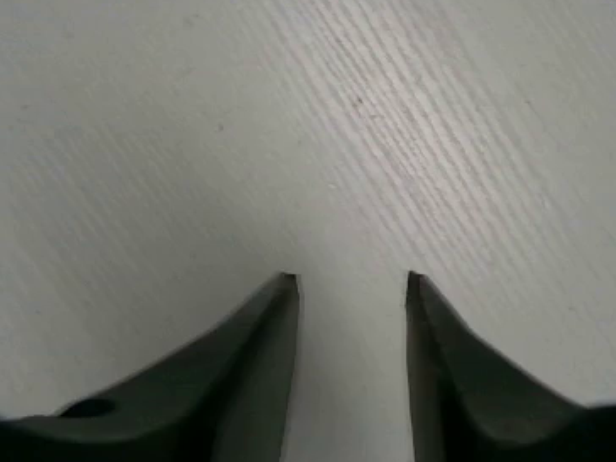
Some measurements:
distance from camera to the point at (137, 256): 25.8 cm
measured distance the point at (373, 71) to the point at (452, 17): 3.8 cm
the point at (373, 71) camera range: 25.3 cm
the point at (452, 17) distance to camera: 25.2 cm
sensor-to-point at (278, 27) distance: 25.3 cm
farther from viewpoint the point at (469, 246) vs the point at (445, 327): The point at (469, 246)
